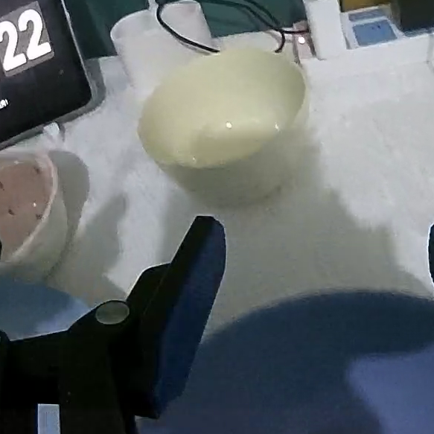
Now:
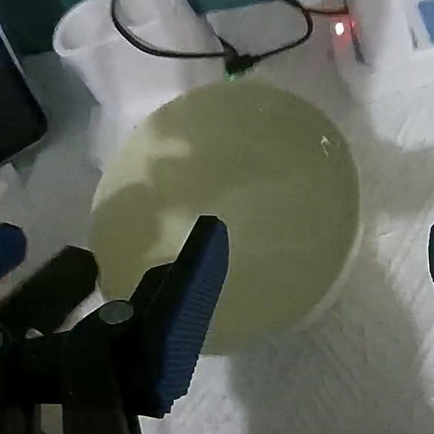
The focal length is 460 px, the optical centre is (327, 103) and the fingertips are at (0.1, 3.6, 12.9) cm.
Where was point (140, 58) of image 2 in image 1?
[168, 49]
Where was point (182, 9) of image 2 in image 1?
[202, 23]
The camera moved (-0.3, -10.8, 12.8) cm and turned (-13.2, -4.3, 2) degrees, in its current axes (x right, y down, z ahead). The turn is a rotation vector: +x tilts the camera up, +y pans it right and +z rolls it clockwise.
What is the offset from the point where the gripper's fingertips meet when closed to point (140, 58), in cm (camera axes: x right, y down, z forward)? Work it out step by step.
Same point in image 1: (168, 49)
Lens distortion: significant, but it mostly cancels in the depth
With the camera's turn undone = (168, 49) rotated by (13.2, 4.3, -2) degrees = (195, -55)
Disparity in y = -55 − 58 = -113 px
Pixels from centre = -55 − 103 = -158 px
Depth = (focal length × move down − pixels from centre × move ahead) / disparity = (460 × (-10.8) − (-158) × 12.8) / (-113) = (-4968 − (-2022.4)) / (-113) = -2945.6 / (-113) = 26.1 cm
Right of the camera ≈ -11.3 cm
Down from the camera ≈ -2.7 cm
From the fingertips = (right, down, depth) − fingertips = (-11.3, -2.7, 26.1) − (0.1, 3.6, 12.9) = (-11.4, -6.3, 13.2) cm
Is that point where the fingertips would close? no
